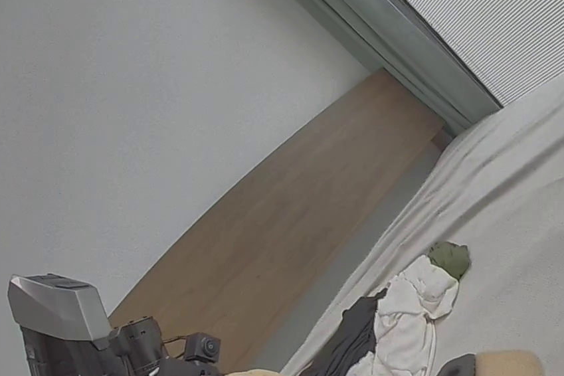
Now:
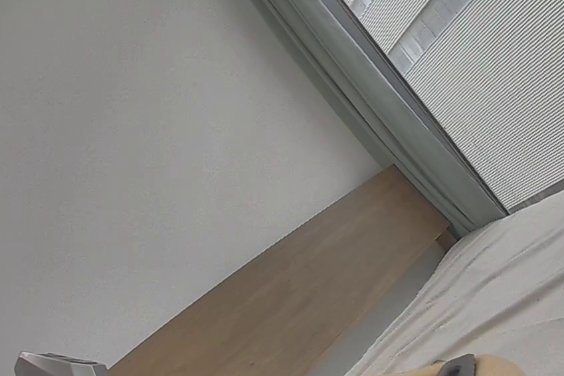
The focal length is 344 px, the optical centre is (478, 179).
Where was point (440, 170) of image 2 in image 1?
[430, 66]
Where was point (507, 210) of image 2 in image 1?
[502, 104]
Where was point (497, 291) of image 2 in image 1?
[494, 171]
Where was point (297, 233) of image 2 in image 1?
[289, 143]
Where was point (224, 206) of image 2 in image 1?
[213, 126]
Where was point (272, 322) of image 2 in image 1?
[274, 232]
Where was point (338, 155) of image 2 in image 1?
[324, 64]
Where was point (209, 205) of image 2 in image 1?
[198, 127]
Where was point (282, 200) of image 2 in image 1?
[271, 114]
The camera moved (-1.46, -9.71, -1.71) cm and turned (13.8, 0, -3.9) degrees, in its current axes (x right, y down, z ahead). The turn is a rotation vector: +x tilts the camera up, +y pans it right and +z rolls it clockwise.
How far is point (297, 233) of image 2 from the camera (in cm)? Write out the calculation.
In image 1: (289, 143)
Lens distortion: too large to triangulate
Depth ~ 114.8 cm
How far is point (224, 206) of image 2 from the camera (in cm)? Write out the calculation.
In image 1: (213, 126)
Lens distortion: too large to triangulate
Depth ~ 105.6 cm
